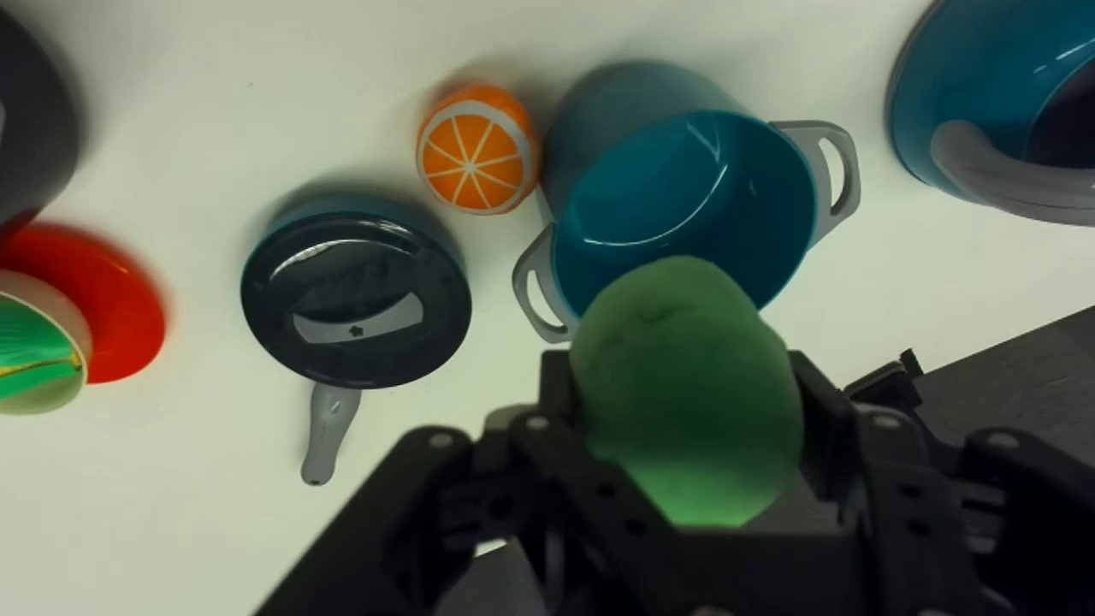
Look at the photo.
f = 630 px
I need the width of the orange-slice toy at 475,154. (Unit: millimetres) approximately 53 millimetres
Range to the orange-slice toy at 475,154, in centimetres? approximately 26 centimetres
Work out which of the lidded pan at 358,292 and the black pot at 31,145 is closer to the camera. the black pot
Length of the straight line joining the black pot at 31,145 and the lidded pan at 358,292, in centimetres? approximately 13 centimetres
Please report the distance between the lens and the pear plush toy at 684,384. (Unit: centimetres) approximately 14 centimetres
